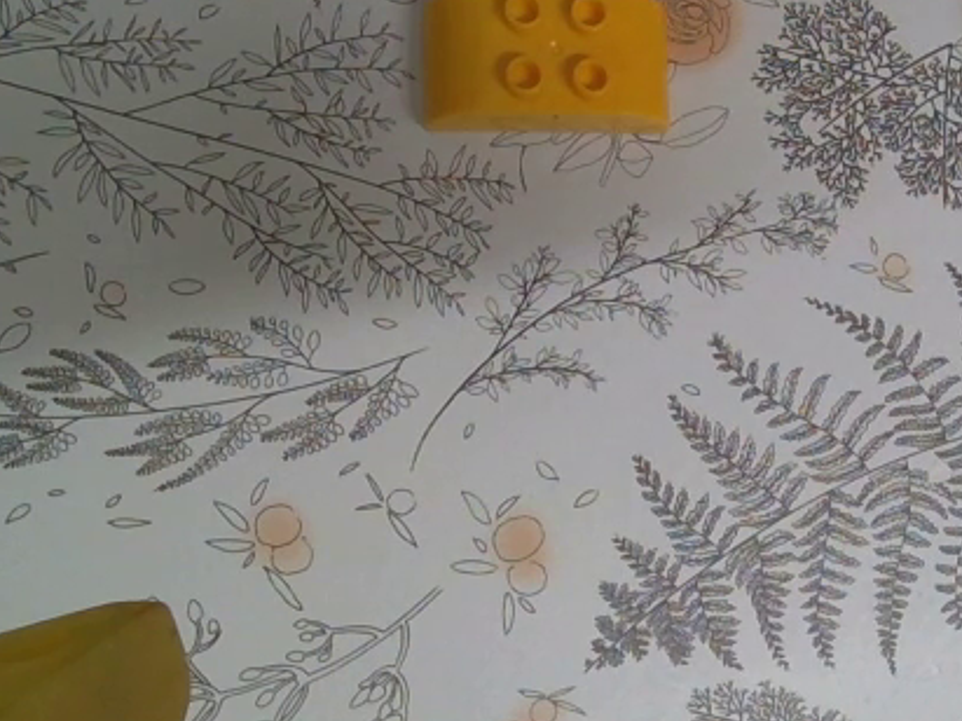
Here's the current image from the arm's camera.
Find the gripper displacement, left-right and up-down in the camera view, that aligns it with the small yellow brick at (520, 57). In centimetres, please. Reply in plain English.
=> Needs 3 centimeters left and 3 centimeters up to point at the small yellow brick at (520, 57).
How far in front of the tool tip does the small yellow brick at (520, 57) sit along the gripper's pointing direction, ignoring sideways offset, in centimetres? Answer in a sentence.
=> It's 15 centimeters.
